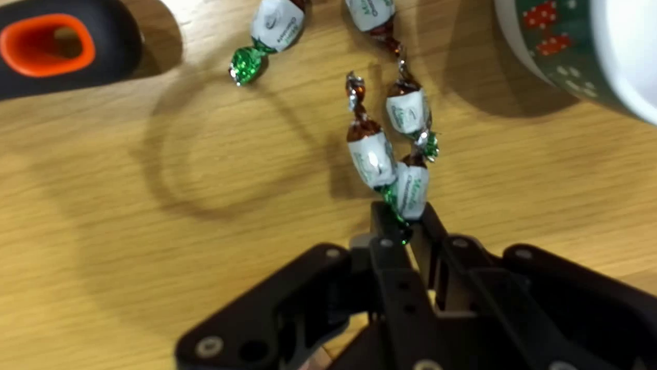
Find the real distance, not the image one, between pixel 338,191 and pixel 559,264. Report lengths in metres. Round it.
0.13
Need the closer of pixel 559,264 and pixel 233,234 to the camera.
pixel 559,264
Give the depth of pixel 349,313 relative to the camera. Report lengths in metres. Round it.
0.12
